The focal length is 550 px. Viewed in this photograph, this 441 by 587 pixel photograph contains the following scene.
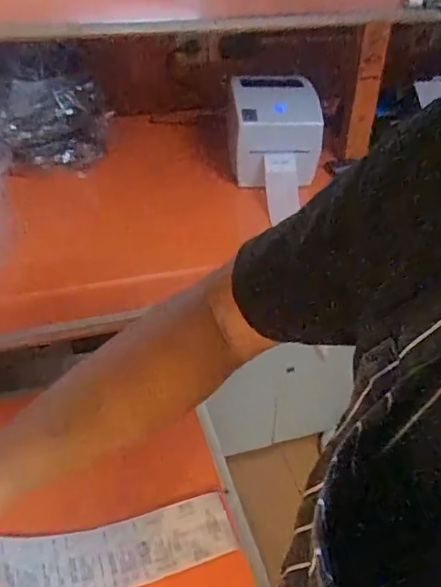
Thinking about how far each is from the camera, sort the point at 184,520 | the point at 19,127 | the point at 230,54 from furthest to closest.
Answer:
the point at 230,54
the point at 19,127
the point at 184,520

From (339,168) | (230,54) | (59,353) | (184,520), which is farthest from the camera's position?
(230,54)

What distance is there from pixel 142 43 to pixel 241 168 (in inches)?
13.92

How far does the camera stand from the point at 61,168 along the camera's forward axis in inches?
46.42

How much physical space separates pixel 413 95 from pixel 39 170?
829 millimetres

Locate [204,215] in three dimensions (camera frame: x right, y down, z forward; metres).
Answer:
(-0.044, -0.222, 1.564)

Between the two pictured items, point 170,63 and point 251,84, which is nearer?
point 251,84

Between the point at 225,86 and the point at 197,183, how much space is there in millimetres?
270

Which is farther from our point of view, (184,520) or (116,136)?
(116,136)

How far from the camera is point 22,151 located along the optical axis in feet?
3.631

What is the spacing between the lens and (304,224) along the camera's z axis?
123.4 centimetres

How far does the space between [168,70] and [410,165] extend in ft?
2.008

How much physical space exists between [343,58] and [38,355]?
1059 millimetres

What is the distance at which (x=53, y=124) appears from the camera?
112.4cm

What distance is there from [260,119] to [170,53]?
326 mm

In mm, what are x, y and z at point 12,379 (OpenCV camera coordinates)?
(-315, 130, 844)

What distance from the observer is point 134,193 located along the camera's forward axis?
4.547 ft

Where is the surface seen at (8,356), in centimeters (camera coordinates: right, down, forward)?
(-31.3, 9.3, 82.4)

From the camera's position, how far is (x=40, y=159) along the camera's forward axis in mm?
1138

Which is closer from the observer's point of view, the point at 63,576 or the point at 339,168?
the point at 63,576

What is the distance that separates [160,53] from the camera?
124.6 cm

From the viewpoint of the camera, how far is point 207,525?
0.667 m

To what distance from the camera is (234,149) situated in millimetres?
1105
